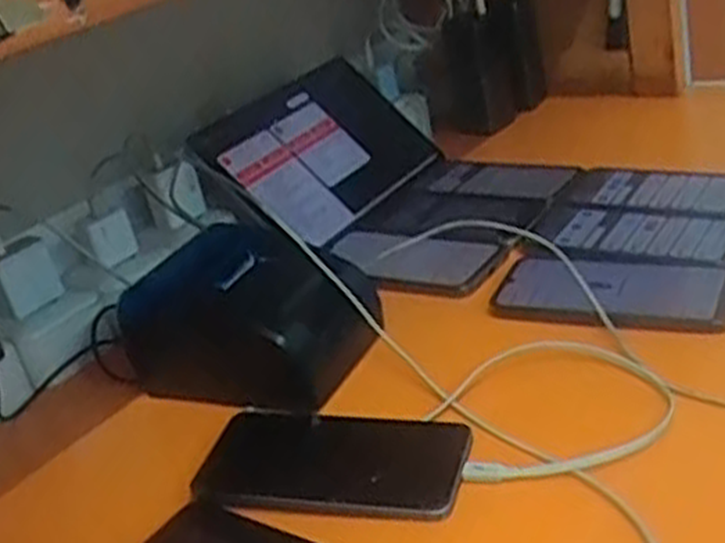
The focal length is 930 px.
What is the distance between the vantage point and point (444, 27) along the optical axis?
1002 millimetres

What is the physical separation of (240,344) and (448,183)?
34.6 centimetres

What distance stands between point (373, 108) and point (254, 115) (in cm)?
13.6

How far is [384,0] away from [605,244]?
416 millimetres

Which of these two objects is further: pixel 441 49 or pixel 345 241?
pixel 441 49

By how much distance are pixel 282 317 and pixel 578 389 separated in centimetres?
20.4

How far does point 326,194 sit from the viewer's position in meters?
0.872

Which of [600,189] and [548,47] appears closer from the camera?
[600,189]

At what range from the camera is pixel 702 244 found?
0.691m

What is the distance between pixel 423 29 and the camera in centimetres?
102.1

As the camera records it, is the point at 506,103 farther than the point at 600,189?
Yes

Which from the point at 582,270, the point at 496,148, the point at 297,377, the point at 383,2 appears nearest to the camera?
the point at 297,377

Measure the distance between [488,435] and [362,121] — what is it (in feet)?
1.555

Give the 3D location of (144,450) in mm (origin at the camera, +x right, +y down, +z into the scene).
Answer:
(-156, 129, 674)

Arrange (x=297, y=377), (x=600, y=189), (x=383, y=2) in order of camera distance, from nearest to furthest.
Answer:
(x=297, y=377) < (x=600, y=189) < (x=383, y=2)

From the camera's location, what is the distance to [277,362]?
61.2 cm

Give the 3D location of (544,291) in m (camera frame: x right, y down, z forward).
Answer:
(0.133, 0.015, 0.678)

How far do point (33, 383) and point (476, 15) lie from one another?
58.2 cm

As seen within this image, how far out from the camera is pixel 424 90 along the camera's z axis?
108.3 centimetres

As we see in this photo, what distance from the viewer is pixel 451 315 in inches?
26.98

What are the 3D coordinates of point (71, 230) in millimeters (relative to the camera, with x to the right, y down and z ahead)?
(-234, -33, 759)

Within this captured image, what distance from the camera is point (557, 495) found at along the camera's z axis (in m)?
0.522

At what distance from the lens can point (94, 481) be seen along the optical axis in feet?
2.220
